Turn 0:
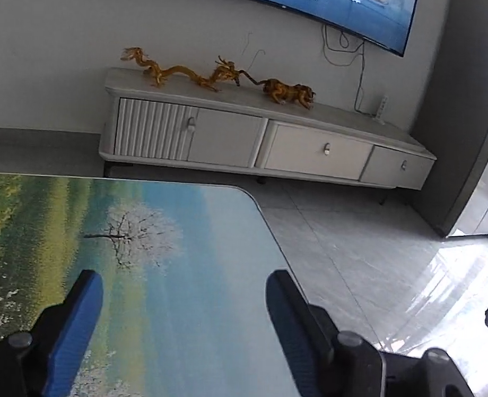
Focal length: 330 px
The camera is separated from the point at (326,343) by 8.1 centimetres.
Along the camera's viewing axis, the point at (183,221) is 42.7 centimetres out.
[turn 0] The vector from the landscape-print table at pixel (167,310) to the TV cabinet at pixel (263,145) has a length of 109.8 centimetres.
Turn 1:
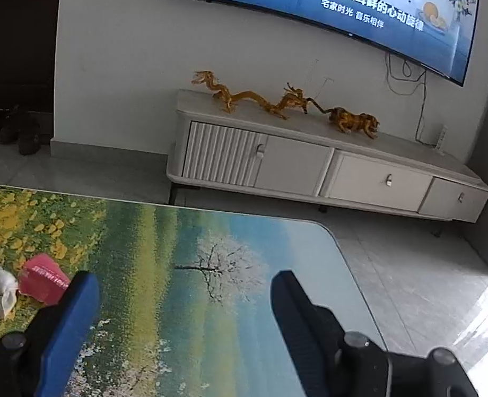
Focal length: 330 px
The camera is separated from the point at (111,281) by 33.3 centimetres.
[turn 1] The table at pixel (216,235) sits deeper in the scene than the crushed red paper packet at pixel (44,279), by 18.5 centimetres.
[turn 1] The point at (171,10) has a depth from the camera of 113.8 centimetres.
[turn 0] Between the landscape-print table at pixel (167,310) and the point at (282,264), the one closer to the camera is the landscape-print table at pixel (167,310).
